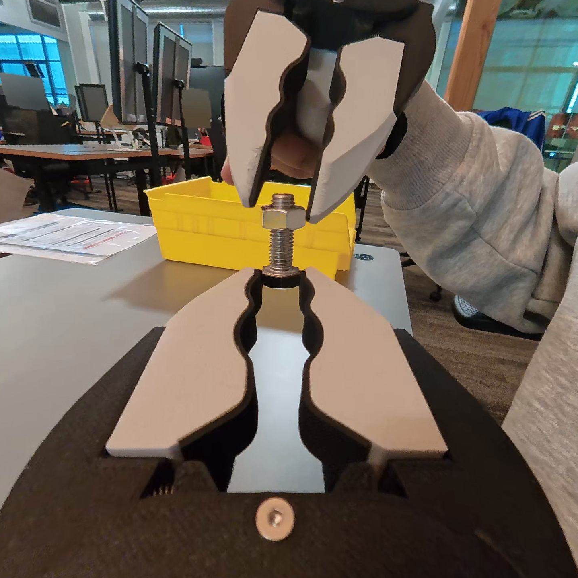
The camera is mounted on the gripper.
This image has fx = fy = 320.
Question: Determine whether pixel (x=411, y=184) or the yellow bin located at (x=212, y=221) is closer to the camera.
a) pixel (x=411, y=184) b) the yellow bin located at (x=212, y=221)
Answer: a) pixel (x=411, y=184)

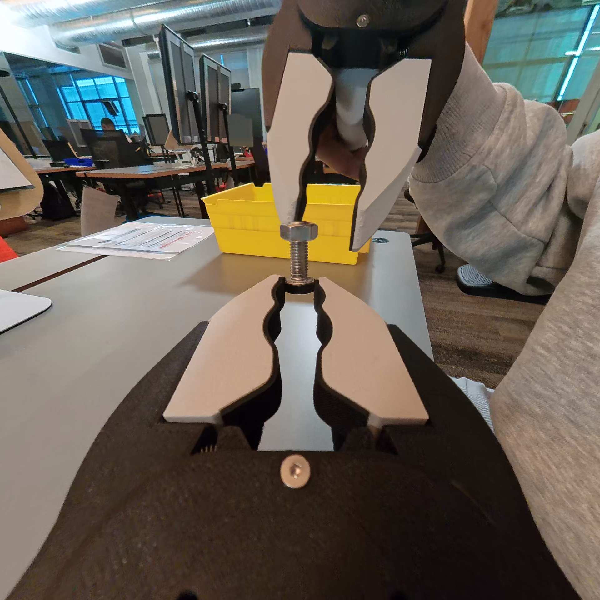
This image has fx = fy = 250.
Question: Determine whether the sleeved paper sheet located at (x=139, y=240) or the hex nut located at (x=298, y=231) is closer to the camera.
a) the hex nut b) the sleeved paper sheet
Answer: a) the hex nut

